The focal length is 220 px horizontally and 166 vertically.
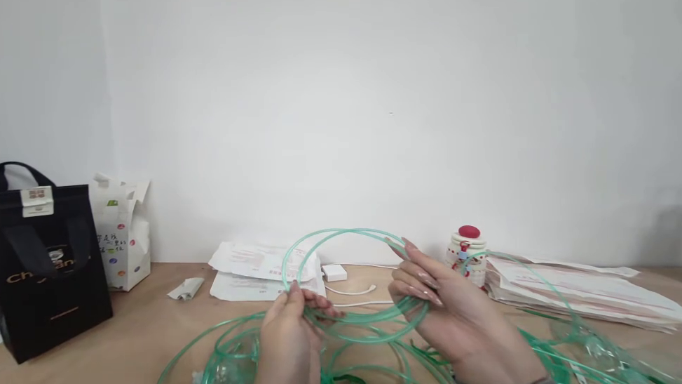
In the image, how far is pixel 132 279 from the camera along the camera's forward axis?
1.406ft

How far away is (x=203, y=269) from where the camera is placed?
22.00 inches

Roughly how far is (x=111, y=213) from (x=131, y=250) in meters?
0.115

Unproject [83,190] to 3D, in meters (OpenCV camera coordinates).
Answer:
(-0.427, -0.002, 0.291)

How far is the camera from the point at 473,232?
593mm

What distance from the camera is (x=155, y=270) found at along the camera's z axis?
0.512 meters

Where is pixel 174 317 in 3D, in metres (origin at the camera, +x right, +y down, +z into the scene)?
(-0.313, 0.310, 0.387)

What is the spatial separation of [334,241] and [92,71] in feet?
2.844

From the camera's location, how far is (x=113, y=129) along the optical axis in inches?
17.74

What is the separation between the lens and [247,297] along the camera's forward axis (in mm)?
468

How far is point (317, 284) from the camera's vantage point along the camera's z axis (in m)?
0.527

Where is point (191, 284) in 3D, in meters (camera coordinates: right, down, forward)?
(-0.341, 0.275, 0.469)

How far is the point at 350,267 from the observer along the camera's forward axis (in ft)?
2.014

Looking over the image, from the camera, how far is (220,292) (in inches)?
17.81
